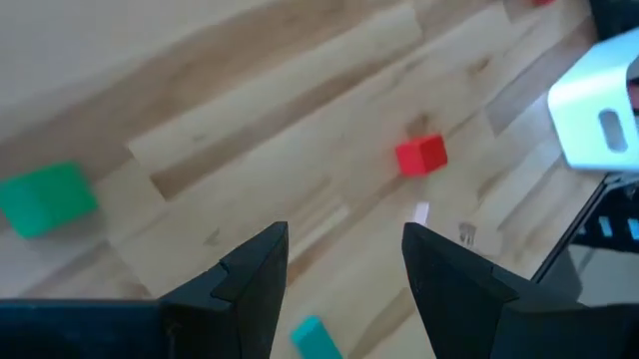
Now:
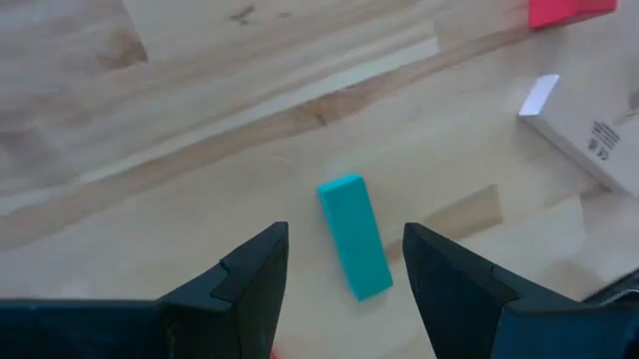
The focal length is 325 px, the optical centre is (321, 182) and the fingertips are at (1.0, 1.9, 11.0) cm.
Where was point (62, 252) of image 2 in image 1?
out of view
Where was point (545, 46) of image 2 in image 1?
[416, 186]
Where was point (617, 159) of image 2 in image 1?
[479, 240]
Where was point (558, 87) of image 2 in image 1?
[431, 208]
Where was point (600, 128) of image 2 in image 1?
[463, 224]
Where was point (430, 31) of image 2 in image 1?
[341, 201]
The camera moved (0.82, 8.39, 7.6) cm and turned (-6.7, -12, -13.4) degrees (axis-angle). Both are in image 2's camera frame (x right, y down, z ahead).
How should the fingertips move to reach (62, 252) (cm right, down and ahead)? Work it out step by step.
In image 1: out of view, so can't triangulate
Depth by eye ≈ 16.2 cm
Right of the camera ≈ -13.1 cm
Down from the camera ≈ 3.6 cm
Offset = (right, down, depth) − fingertips = (-13.1, 3.6, 16.2) − (1.0, 1.9, 11.0) = (-14.1, 1.7, 5.2) cm
Between the fingers? no
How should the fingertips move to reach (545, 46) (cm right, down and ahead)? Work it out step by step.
In image 1: (416, 186)
Lens distortion: small
Without the rotation = (416, 186) rotated by (6.7, 12, 13.4) degrees = (496, 179)
Parallax in y = 179 − 46 = 133 px
Pixels from centre = 179 − 182 = -3 px
Depth = (focal length × move down − pixels from centre × move ahead) / parallax = (325 × 8.39 − (-3) × 7.6) / 133 = (2726.75 − (-22.8)) / 133 = 2749.55 / 133 = 20.7 cm
Right of the camera ≈ 14.5 cm
Down from the camera ≈ -8.8 cm
Offset = (right, down, depth) − fingertips = (14.5, -8.8, 20.7) − (1.0, 1.9, 11.0) = (13.5, -10.7, 9.7) cm
Between the fingers? no
